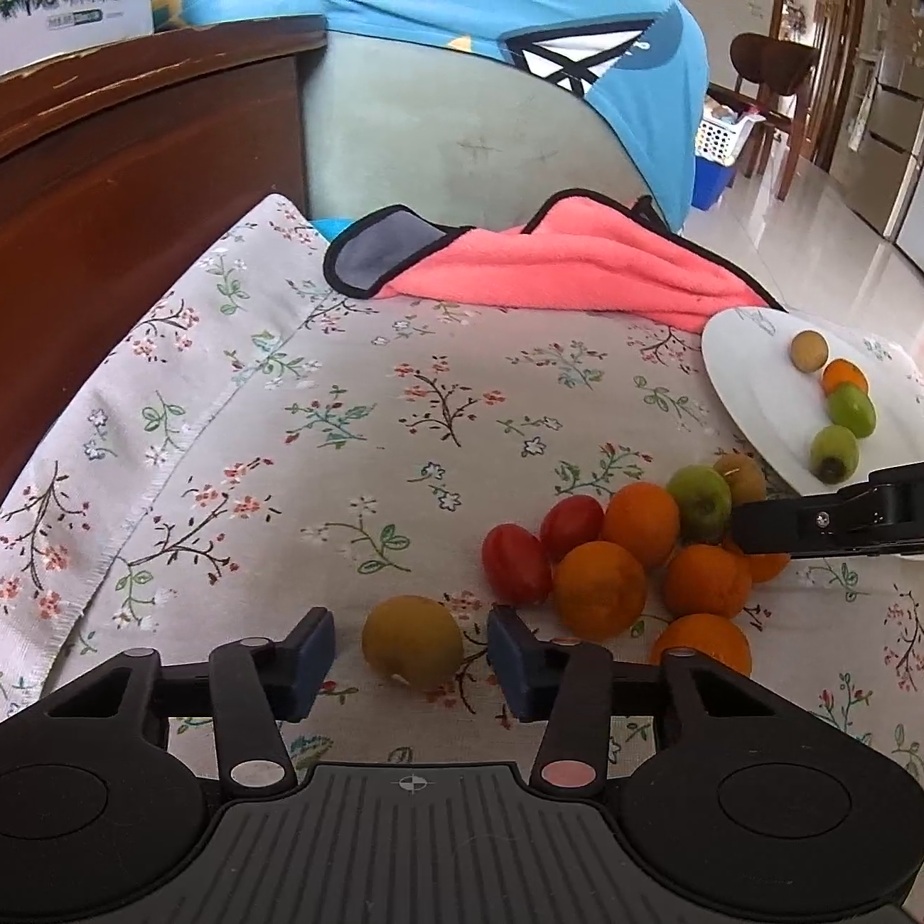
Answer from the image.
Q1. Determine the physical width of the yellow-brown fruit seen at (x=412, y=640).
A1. About 0.031 m.

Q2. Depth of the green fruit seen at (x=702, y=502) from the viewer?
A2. About 0.174 m.

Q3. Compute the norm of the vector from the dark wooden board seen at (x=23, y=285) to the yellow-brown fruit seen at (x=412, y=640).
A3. About 0.200 m.

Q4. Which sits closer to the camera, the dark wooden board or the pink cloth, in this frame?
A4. The dark wooden board.

